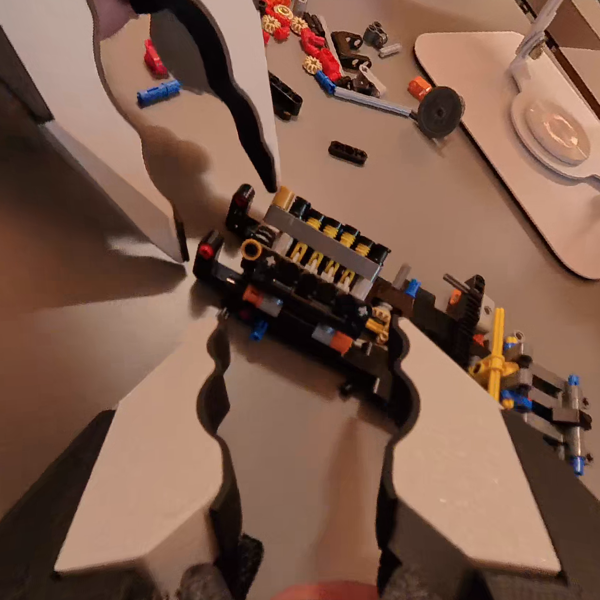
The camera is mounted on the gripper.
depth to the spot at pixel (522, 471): 7.1 centimeters
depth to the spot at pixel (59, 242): 17.1 centimeters
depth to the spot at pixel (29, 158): 18.5 centimeters
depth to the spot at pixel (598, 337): 25.3 centimeters
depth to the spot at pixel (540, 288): 25.7 centimeters
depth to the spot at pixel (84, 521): 6.3 centimeters
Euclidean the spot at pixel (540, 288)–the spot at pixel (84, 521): 27.4 centimeters
